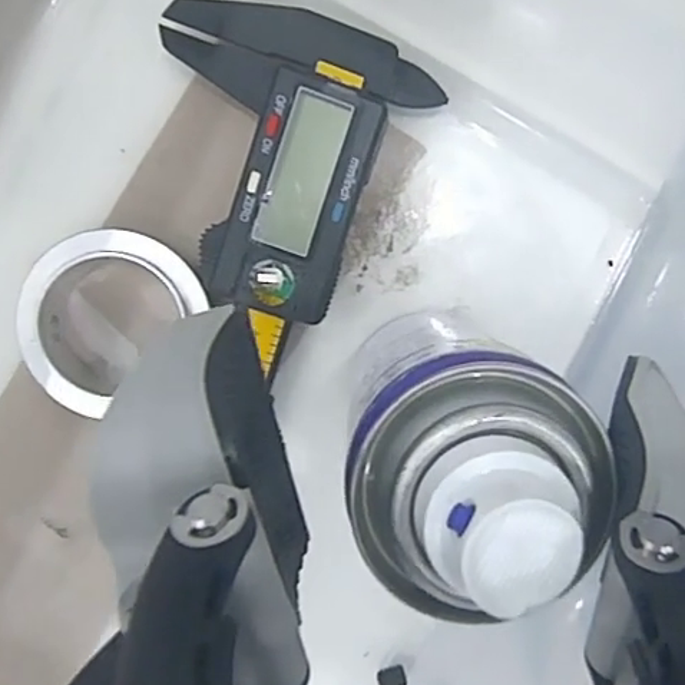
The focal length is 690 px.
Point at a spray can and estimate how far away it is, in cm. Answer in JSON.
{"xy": [479, 480], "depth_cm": 9.6}
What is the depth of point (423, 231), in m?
0.20
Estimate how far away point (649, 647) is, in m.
0.08
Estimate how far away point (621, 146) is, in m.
0.20
